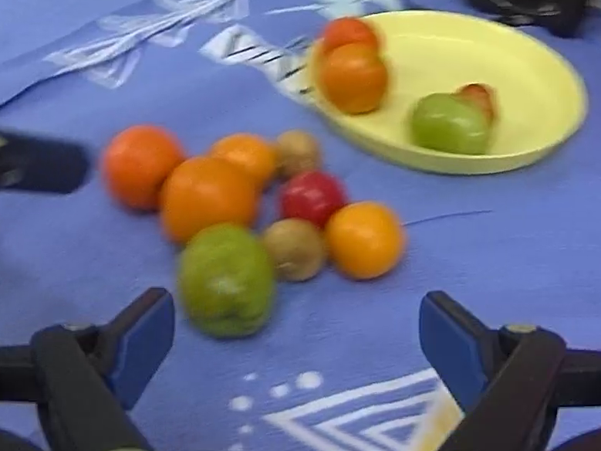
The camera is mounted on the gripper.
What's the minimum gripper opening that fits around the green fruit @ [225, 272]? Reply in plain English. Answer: The real width of the green fruit @ [225, 272] is roughly 0.035 meters.
